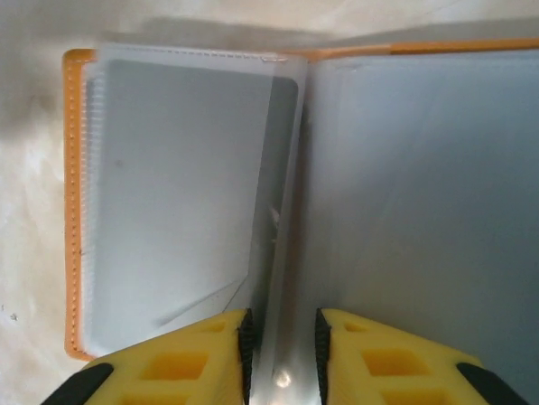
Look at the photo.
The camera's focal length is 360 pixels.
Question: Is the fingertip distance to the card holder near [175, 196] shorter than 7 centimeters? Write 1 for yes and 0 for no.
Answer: 1

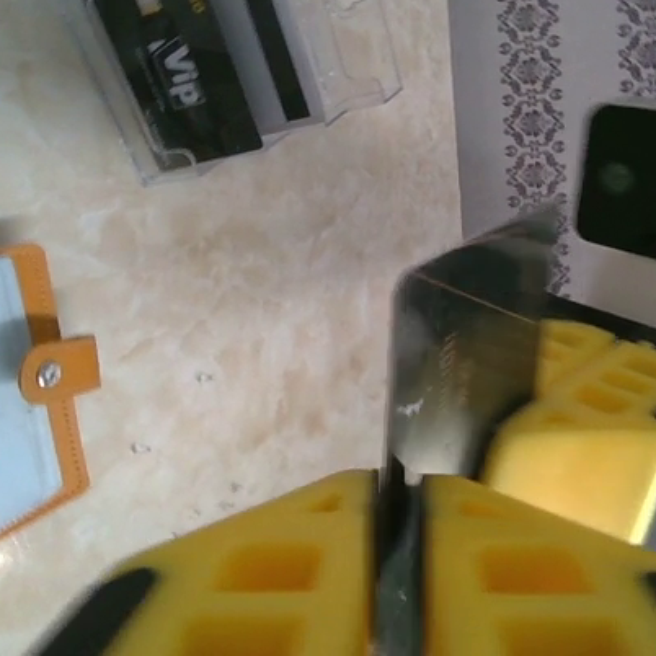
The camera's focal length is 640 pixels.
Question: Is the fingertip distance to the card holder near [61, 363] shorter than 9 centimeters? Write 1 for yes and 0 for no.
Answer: 0

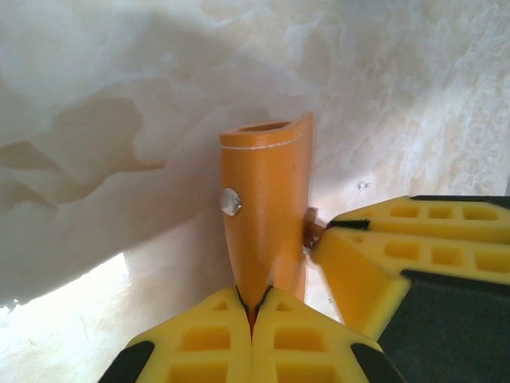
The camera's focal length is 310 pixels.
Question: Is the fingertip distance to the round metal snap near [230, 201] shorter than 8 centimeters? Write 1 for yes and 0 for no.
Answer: 1

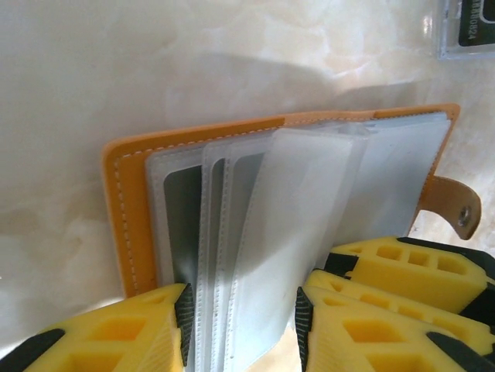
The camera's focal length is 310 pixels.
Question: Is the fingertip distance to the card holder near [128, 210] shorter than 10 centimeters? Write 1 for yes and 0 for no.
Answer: 1

